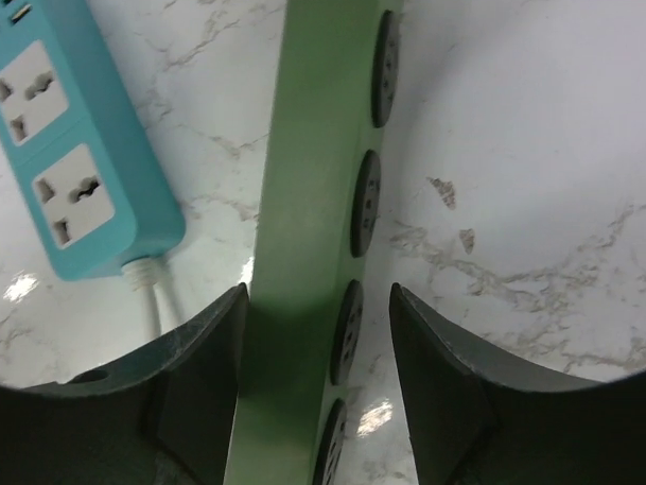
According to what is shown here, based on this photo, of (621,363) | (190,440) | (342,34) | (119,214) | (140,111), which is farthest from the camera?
(140,111)

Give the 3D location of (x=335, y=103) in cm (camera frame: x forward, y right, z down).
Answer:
(12.0, 0.4, -4.0)

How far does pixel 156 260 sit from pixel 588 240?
17.7 cm

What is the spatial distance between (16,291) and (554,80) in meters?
0.272

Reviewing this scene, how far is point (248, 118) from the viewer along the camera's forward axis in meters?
0.178

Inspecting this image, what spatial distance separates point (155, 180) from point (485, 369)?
0.514ft

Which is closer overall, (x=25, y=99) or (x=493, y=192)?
(x=493, y=192)

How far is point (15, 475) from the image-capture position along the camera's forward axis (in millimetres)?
44

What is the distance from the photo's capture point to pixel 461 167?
15.4 cm

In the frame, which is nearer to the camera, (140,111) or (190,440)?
(190,440)

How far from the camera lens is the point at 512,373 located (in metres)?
0.075

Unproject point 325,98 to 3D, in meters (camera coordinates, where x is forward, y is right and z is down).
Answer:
(0.121, 0.001, -0.042)

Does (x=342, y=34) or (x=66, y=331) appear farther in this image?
(x=66, y=331)

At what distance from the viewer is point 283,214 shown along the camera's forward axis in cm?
12.6

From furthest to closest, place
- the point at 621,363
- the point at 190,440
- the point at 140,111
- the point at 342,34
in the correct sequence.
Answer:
the point at 140,111 → the point at 621,363 → the point at 342,34 → the point at 190,440

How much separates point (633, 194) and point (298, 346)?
0.404 ft

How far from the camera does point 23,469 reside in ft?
0.148

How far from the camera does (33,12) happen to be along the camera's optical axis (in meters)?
0.170

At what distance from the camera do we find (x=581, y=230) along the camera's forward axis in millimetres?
144

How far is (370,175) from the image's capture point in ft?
0.428

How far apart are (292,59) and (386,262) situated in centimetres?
8.2

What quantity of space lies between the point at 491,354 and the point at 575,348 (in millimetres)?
82

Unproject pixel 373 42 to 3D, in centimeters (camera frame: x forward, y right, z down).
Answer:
(11.9, 1.5, -5.8)
